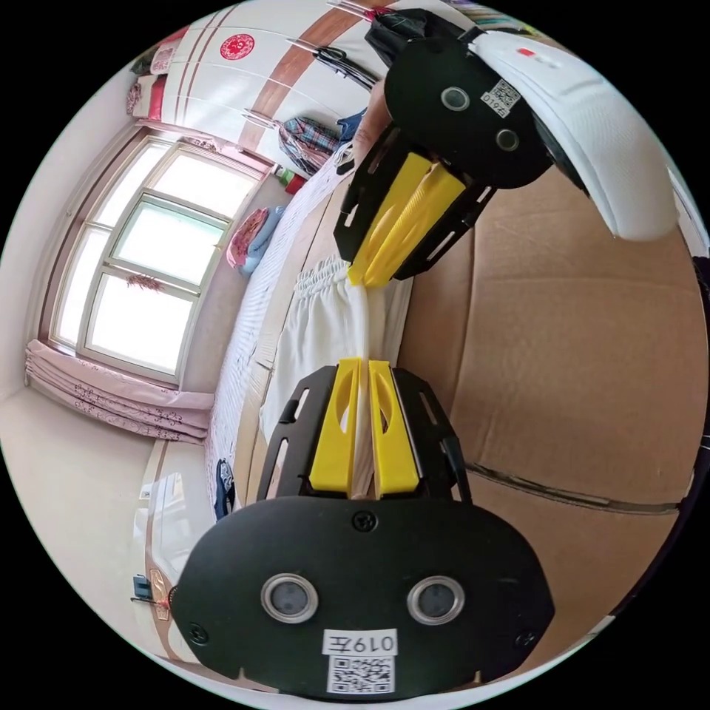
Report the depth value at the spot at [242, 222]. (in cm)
The depth is 253.6 cm.

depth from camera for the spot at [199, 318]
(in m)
Around 2.411 m.

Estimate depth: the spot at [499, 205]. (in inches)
The depth is 7.8 in.

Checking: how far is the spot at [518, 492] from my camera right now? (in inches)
Estimated at 5.0 in.

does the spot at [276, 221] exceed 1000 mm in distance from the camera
yes

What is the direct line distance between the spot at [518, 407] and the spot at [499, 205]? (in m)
Around 0.262 m.

